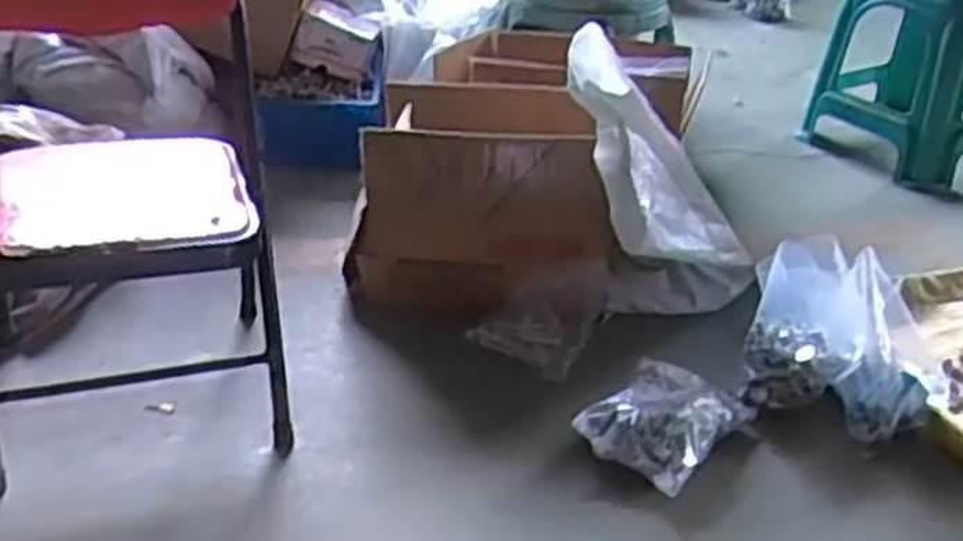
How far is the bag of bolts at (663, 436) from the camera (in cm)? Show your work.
Endpoints: (606, 460), (694, 373)
True size ≈ 14.4 cm
Size in the image = √((694 − 606)² + (460 − 373)²) = 124 px
Focal length ≈ 1000 px
Depth = focal length × true size / size in the image = 1000 × 14.4 / 124 = 116.1 cm
